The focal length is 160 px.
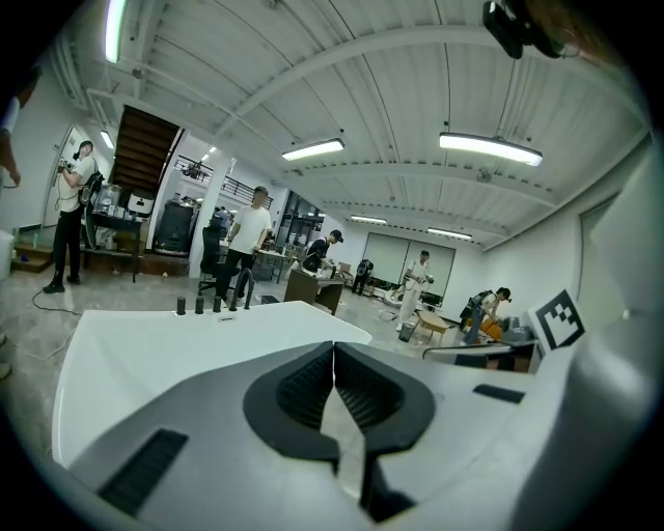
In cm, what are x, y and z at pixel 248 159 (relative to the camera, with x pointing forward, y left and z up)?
(286.2, 185.0, 235.2)

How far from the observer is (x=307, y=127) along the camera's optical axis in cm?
200.2

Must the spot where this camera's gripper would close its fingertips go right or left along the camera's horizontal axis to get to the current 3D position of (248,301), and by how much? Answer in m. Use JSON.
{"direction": "left", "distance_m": 0.564}

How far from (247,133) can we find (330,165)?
5.936ft

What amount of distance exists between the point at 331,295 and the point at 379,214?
123.03 inches

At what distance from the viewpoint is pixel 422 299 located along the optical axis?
5136 millimetres

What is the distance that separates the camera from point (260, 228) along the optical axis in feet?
6.976

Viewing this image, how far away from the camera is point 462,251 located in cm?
447.9

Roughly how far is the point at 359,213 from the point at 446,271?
3597 mm

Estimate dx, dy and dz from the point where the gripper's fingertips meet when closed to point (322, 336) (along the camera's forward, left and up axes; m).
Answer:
(0.833, 0.069, -0.405)

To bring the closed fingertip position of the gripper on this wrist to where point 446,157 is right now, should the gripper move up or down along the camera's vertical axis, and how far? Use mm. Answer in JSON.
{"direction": "up", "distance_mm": 1659}

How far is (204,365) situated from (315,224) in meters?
5.188

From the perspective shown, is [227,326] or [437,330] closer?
[227,326]

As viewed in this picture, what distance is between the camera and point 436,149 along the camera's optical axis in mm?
1704

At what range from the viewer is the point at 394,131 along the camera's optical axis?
167.4 cm

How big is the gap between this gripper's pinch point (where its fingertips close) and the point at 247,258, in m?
2.411

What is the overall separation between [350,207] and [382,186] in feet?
5.591

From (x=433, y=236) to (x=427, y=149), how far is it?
149.41 inches

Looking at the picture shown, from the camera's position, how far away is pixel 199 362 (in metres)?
0.434

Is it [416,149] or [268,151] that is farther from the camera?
[268,151]

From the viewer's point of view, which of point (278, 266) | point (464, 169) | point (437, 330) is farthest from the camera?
point (278, 266)

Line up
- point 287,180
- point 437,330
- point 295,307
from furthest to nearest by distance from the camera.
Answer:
point 287,180 → point 437,330 → point 295,307

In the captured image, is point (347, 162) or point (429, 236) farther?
point (429, 236)

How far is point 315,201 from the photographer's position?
4923 millimetres

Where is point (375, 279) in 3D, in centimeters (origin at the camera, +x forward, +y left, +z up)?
(541.3, -153.4, -53.0)

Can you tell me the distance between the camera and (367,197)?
13.587 feet

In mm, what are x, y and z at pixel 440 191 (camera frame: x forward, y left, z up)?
(2674, -2235, 1510)
